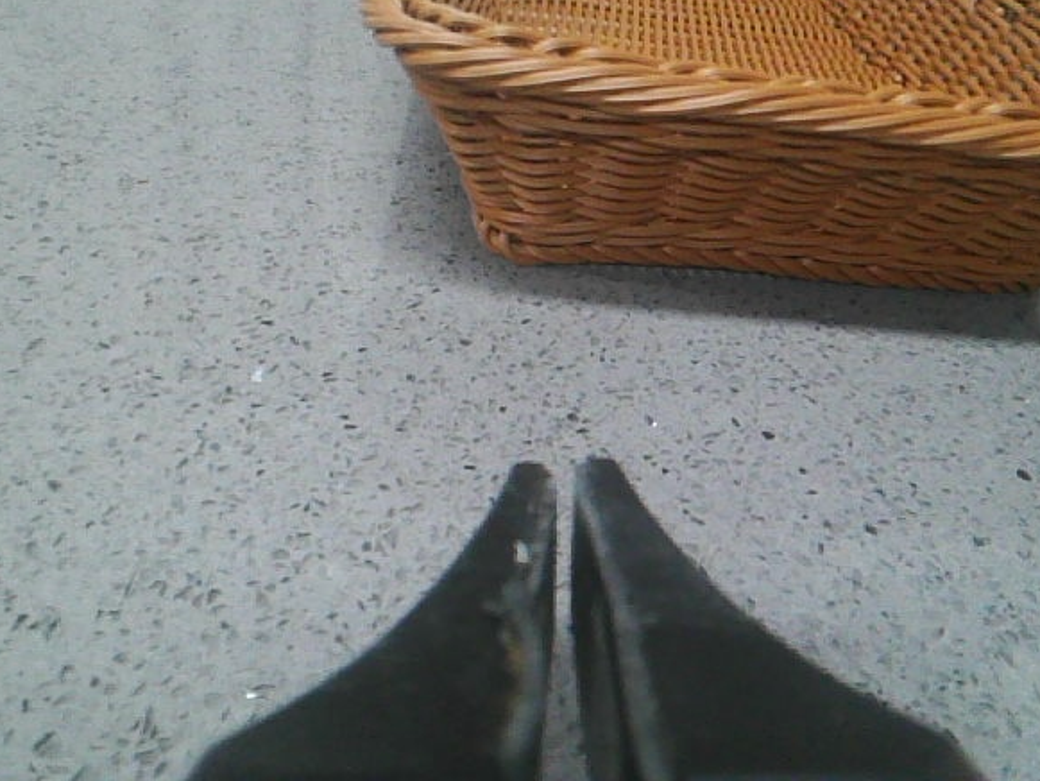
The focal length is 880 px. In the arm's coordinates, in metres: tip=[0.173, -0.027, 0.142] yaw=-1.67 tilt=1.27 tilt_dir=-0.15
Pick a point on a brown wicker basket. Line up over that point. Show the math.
Brown wicker basket: at (761, 153)
Going straight down, the gripper lands at: (512, 718)
Error right in the image ~ 0.044 m
Error up in the image ~ 0.108 m
Image right, in the arm's axes = (cos(yaw), sin(yaw)) = (cos(-1.67), sin(-1.67)) = (-0.099, -0.995)
Image up, in the arm's axes = (-sin(yaw), cos(yaw)) = (0.995, -0.099)
Move = error right * image right + error up * image up = 0.044 * (-0.099, -0.995) + 0.108 * (0.995, -0.099) = (0.103, -0.054) m
New position = tip + move = (0.173, -0.027) + (0.103, -0.054) = (0.276, -0.081) m
Distance to move = sqrt(0.103**2 + (-0.054)**2) = 0.116 m
Lined up already (within 0.02 m)? 0.116 >= 0.02, so no
